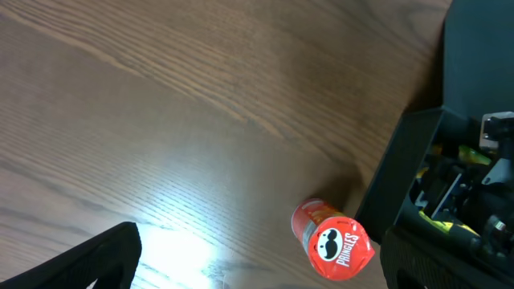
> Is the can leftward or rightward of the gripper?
Right.
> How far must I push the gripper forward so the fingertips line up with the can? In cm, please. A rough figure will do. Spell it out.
Fourteen centimetres.
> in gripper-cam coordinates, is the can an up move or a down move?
Down.
